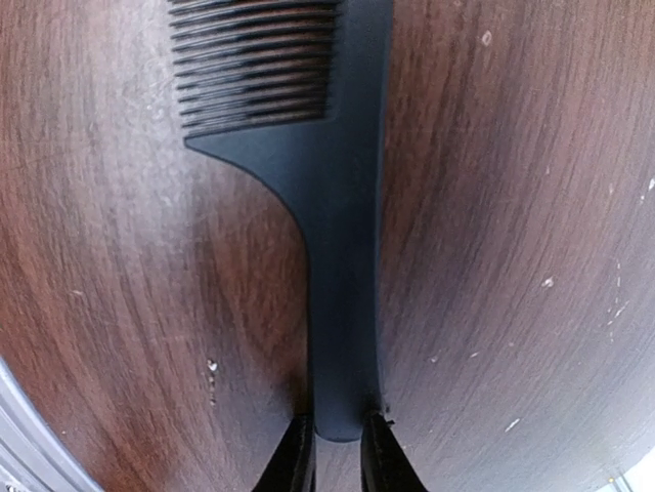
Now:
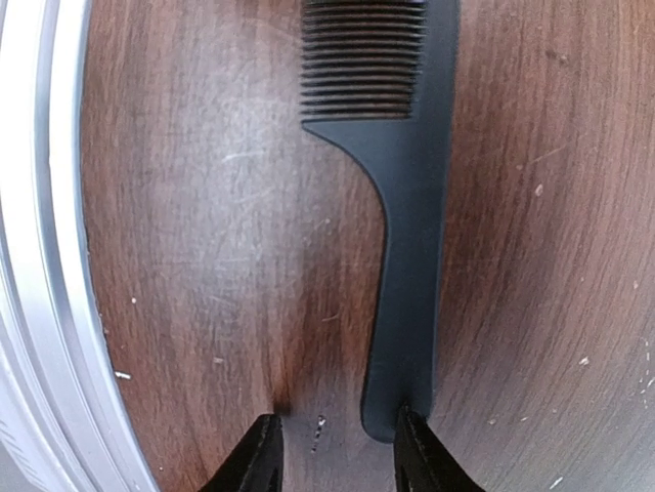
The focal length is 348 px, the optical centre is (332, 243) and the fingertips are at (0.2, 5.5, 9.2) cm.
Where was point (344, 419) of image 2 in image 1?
[239, 361]
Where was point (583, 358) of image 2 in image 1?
[547, 278]
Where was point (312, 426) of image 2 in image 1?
[203, 373]
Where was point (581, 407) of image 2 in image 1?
[543, 340]
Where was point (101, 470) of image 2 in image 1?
[22, 450]
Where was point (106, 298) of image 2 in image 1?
out of view
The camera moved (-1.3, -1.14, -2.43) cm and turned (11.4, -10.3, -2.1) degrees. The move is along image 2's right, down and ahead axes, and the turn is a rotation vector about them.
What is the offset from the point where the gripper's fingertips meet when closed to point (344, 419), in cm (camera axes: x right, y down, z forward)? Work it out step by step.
Same point in image 1: (239, 361)
Lens distortion: too large to triangulate
Depth ~ 9.6 cm
Right of the camera ~ 0.4 cm
Down from the camera ~ 5.3 cm
From the fingertips = (right, down, depth) - fingertips = (0.4, 5.3, 9.6) - (0.2, 5.5, 9.2) = (0.2, -0.2, 0.4) cm
Would the fingertips close on that exact spot? yes
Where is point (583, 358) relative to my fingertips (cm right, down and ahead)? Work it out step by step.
Same point in image 1: (547, 278)
Lens distortion: too large to triangulate
Depth ~ 8.7 cm
Right of the camera ~ 8.0 cm
Down from the camera ~ 3.6 cm
From the fingertips = (right, down, depth) - fingertips = (8.0, 3.6, 8.7) - (0.2, 5.5, 9.2) = (7.8, -1.9, -0.5) cm
Would the fingertips close on that exact spot? no
